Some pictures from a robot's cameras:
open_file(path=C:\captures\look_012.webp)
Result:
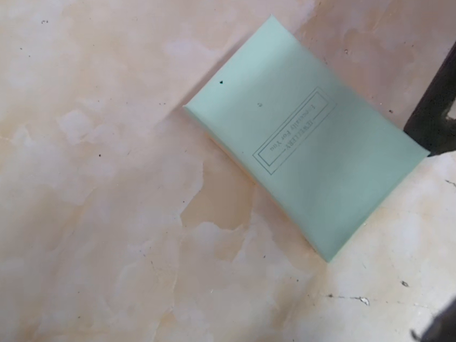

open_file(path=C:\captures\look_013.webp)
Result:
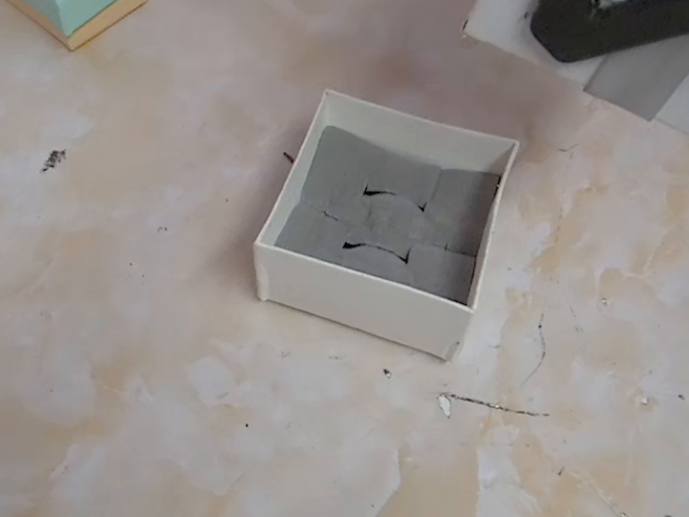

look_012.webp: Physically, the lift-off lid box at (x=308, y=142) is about 7.6 centimeters in length.
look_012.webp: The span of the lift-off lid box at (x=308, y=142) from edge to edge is 4.7 centimeters.
